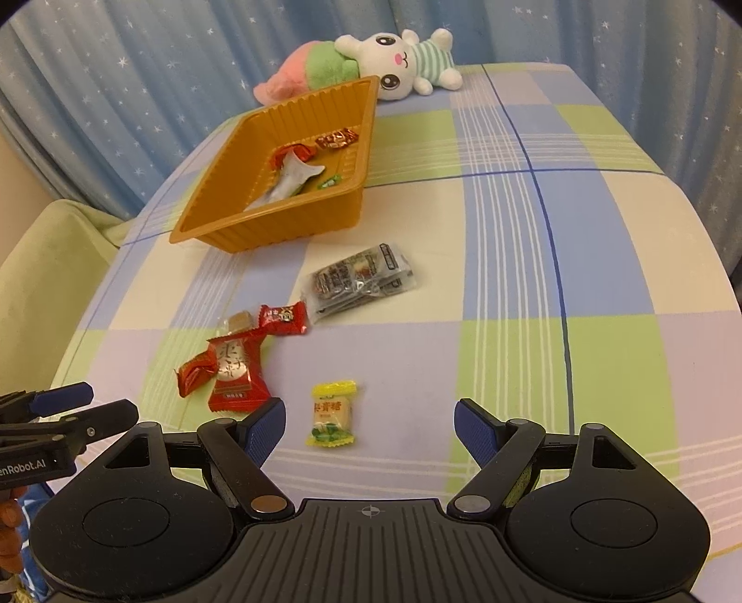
Prompt: Trimming the image from the top edge downward, which of the yellow candy at column 332, row 413 or the plush toy stays visible longer?
A) the plush toy
B) the yellow candy
Response: B)

Prompt: Suppose you skip the yellow candy at column 332, row 413 except when it is nearer the camera than the plush toy. Do you skip the yellow candy at column 332, row 413?
A) no
B) yes
Response: A)

